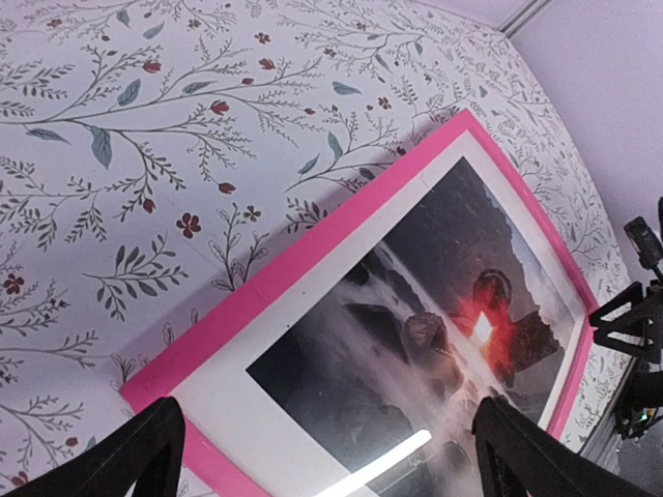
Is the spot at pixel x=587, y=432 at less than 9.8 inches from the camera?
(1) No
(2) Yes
(1)

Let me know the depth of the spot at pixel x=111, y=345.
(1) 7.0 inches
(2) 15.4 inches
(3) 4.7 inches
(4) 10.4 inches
(1)

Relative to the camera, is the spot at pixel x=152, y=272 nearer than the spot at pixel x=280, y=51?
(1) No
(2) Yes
(2)

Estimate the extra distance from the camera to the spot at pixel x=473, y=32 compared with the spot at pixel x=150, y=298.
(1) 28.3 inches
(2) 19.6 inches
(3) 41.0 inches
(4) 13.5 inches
(4)

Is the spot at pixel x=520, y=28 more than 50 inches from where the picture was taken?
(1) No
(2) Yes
(1)

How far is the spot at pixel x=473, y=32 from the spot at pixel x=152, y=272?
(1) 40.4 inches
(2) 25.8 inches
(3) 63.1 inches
(2)

